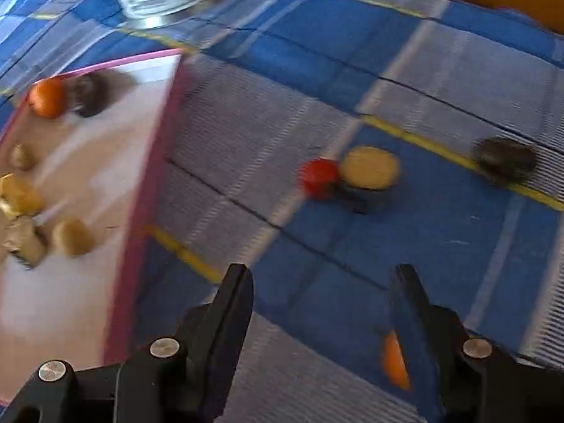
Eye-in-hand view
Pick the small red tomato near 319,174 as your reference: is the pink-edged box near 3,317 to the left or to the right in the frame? left
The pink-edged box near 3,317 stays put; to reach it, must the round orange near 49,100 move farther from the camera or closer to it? closer
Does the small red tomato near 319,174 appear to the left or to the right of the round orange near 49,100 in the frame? right
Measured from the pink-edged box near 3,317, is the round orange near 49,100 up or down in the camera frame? up
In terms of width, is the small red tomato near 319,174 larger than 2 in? nope
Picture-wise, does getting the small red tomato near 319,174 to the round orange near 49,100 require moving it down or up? up
